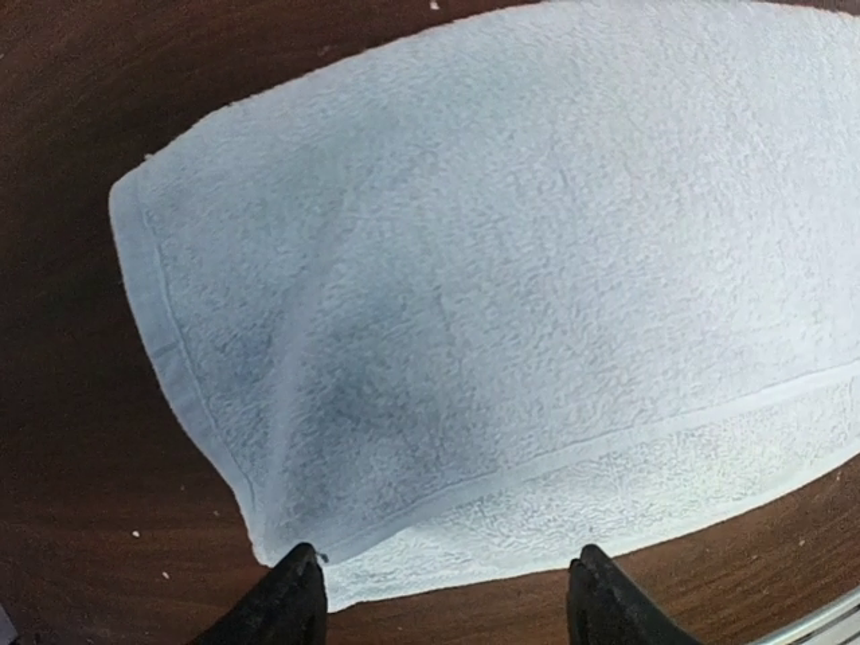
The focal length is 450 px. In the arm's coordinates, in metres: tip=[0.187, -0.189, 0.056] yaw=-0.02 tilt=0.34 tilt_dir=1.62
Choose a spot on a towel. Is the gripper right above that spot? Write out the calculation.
Towel: pixel (493, 294)
Where the gripper would land: (449, 493)
Gap right in the picture ≈ 0.013 m
Gap up in the picture ≈ 0.061 m
Picture right, in the arm's axes = (cos(yaw), sin(yaw)) = (cos(-0.02), sin(-0.02)) = (1.000, -0.020)
Picture up, in the arm's axes = (-sin(yaw), cos(yaw)) = (0.020, 1.000)
Move = gap right × picture right + gap up × picture up = 0.013 × (1.000, -0.020) + 0.061 × (0.020, 1.000) = (0.014, 0.061) m
New position = tip + move = (0.187, -0.189) + (0.014, 0.061) = (0.201, -0.128) m
Length of the move = √(0.014² + 0.061²) = 0.063 m
Lined up (within 0.02 m)? 0.063 ≥ 0.02, so no
